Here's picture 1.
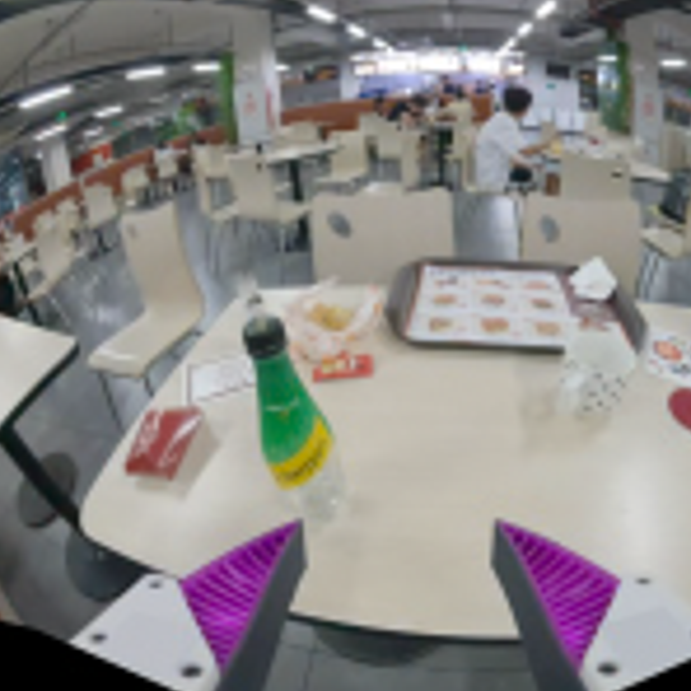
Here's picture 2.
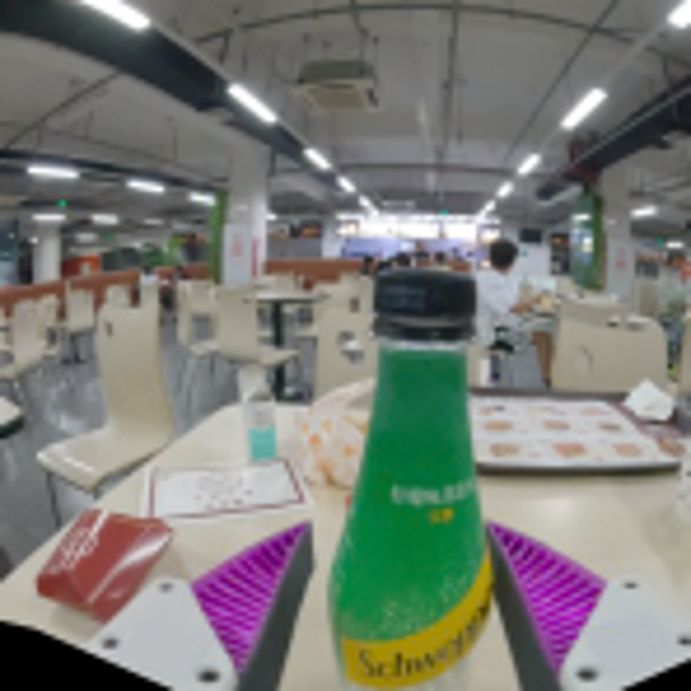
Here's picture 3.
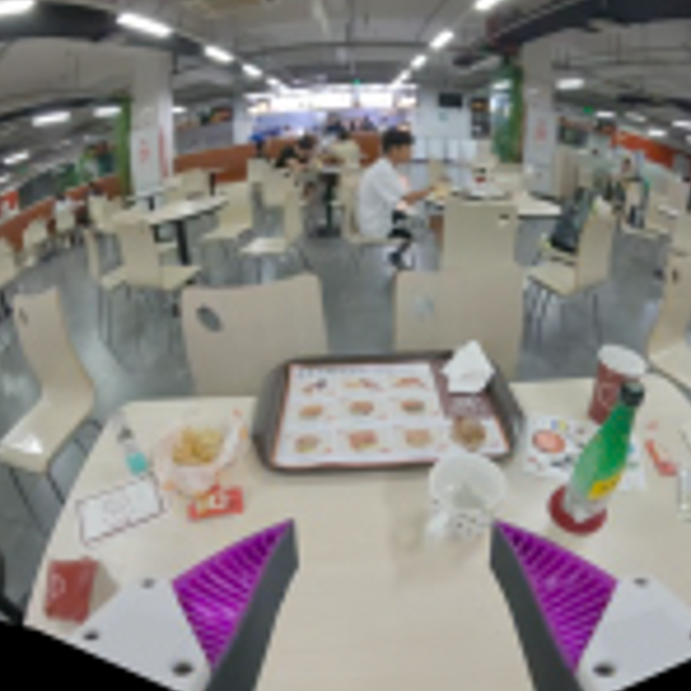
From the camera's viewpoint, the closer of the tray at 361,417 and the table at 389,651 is the table.
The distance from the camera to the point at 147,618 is 71 millimetres.
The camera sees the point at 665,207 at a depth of 3258 millimetres.
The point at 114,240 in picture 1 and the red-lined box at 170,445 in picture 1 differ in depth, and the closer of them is the red-lined box at 170,445 in picture 1.
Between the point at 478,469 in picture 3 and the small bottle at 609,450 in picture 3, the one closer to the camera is the small bottle at 609,450 in picture 3.
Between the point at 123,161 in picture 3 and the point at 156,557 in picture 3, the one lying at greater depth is the point at 123,161 in picture 3.
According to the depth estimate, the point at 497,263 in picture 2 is 2467 millimetres from the camera.
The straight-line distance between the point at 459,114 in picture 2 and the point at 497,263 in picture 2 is 3958 millimetres.
